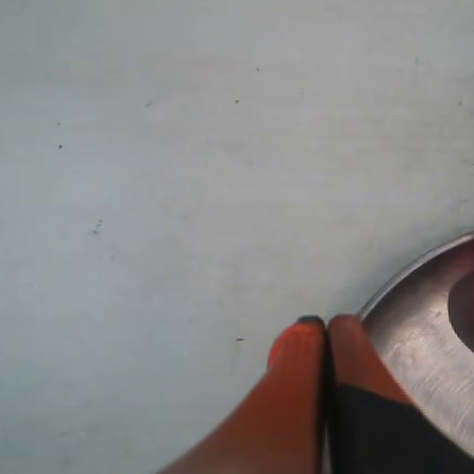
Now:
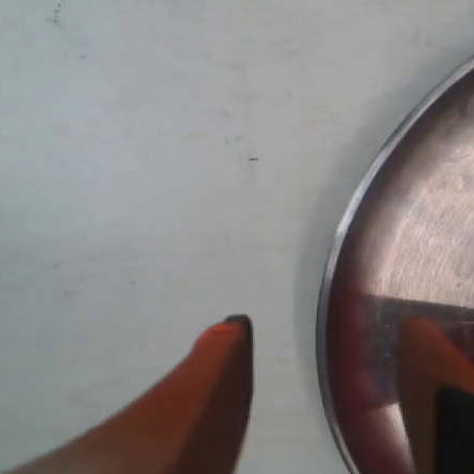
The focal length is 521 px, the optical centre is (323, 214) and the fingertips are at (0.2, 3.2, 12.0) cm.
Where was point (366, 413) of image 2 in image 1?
out of view
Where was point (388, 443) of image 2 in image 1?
out of view
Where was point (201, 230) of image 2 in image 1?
[191, 400]
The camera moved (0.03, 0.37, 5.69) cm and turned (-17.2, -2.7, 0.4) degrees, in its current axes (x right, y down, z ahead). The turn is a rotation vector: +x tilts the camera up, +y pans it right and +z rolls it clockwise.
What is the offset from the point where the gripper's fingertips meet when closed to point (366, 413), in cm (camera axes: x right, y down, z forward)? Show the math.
In image 1: out of view, so can't triangulate
Depth by eye ≈ 23.1 cm
Right of the camera = (x − centre x) × depth / focal length = (366 − 323) × 23.1 / 521 = 1.9 cm
Down from the camera = (y − centre y) × depth / focal length = (413 − 214) × 23.1 / 521 = 8.8 cm
Offset = (right, down, depth) − fingertips = (1.9, 8.8, 23.1) − (0.2, 3.2, 12.0) = (1.7, 5.6, 11.1) cm
Between the fingers? no
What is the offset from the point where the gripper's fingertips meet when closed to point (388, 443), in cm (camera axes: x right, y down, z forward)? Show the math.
In image 1: out of view, so can't triangulate
Depth by eye ≈ 23.5 cm
Right of the camera = (x − centre x) × depth / focal length = (388 − 323) × 23.5 / 521 = 2.9 cm
Down from the camera = (y − centre y) × depth / focal length = (443 − 214) × 23.5 / 521 = 10.3 cm
Offset = (right, down, depth) − fingertips = (2.9, 10.3, 23.5) − (0.2, 3.2, 12.0) = (2.7, 7.1, 11.5) cm
Between the fingers? no
